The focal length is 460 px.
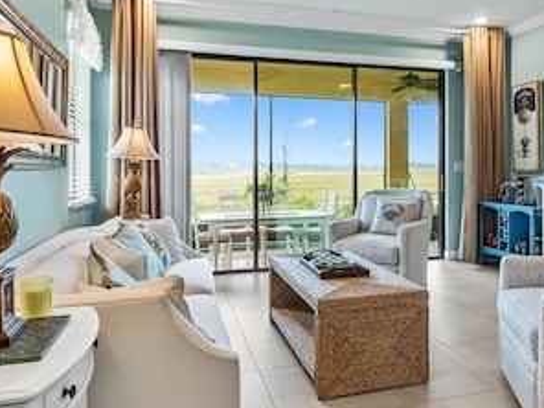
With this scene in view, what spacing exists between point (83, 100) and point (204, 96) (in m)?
1.28

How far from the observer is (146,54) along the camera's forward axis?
14.1 feet

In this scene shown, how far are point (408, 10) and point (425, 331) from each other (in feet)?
11.6

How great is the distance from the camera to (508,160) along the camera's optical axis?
17.2 ft

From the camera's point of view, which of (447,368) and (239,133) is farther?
(239,133)

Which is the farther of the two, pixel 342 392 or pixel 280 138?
pixel 280 138

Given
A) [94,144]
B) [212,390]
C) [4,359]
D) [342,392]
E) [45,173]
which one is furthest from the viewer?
[94,144]

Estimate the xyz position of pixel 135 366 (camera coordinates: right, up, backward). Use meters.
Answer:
(-0.43, -0.52, -1.60)

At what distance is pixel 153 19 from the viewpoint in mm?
4307

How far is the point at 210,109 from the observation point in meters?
4.95

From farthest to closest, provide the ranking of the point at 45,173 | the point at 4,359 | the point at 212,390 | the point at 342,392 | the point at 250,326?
1. the point at 250,326
2. the point at 45,173
3. the point at 342,392
4. the point at 212,390
5. the point at 4,359

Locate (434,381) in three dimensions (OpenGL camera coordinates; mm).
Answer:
(876, -927, -2426)

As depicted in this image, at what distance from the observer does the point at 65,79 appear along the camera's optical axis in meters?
3.16

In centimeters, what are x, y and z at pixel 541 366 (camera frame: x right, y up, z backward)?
(107, -63, -175)

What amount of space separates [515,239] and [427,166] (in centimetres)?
136

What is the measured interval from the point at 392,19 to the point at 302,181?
2.08m

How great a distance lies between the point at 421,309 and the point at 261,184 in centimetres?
304

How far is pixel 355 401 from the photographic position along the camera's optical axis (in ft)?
7.48

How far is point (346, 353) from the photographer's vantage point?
2.29 metres

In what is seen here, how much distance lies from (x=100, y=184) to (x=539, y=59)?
4.82 metres

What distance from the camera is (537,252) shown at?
4.50 m

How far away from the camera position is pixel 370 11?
184 inches

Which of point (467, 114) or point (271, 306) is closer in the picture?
point (271, 306)
